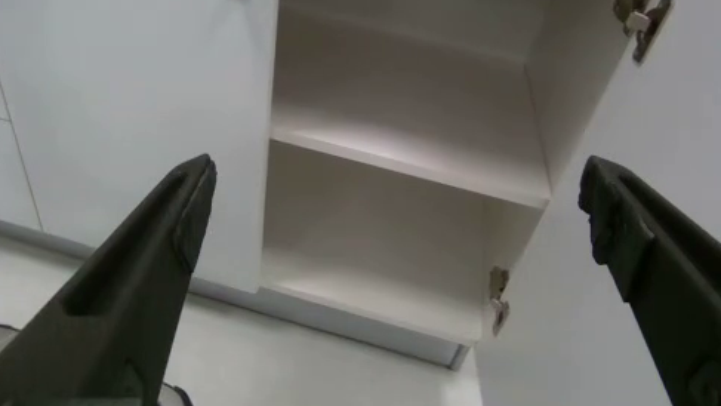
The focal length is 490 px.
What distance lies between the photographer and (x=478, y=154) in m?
0.65

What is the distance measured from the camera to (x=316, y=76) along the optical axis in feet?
2.46

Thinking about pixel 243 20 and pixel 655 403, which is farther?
pixel 243 20

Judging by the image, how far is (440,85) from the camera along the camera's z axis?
0.80 m

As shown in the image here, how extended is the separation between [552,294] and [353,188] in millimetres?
497

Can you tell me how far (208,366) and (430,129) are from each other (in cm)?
52.5

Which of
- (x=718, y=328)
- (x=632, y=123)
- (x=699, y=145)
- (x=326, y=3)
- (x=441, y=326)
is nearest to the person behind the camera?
(x=718, y=328)

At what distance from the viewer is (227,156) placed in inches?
25.20

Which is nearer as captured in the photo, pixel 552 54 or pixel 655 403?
pixel 655 403

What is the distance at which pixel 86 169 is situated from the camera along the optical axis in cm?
72.0

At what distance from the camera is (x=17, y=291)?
860 millimetres

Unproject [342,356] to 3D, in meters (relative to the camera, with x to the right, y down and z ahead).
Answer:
(-0.033, 0.267, 0.853)

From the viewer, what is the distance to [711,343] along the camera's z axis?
7.6 centimetres

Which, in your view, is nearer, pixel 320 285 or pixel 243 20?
pixel 243 20

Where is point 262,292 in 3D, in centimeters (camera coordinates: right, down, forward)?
(-17.3, 15.6, 85.4)

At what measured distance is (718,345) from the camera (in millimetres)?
75

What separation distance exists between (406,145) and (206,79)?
263mm

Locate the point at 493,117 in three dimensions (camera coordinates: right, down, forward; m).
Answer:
(0.204, -0.132, 0.740)

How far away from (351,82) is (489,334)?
43.8 cm

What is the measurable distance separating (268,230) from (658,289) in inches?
31.76

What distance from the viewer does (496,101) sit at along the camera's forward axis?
786mm

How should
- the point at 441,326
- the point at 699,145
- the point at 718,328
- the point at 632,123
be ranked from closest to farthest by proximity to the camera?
the point at 718,328 < the point at 699,145 < the point at 632,123 < the point at 441,326

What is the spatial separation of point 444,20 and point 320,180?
39.9 centimetres
